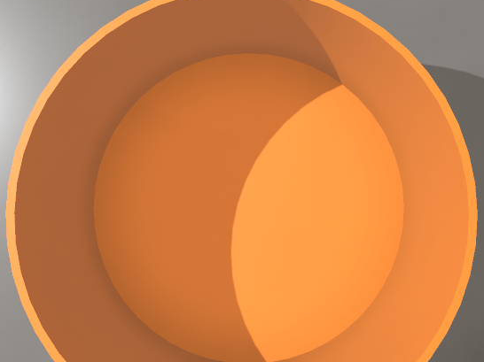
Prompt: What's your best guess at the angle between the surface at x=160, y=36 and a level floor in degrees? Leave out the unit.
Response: 89

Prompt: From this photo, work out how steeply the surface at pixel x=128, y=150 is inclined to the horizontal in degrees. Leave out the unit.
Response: 0

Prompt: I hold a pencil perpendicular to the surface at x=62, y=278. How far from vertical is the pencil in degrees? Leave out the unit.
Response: 88

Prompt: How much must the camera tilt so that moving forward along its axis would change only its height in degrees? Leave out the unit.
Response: 2

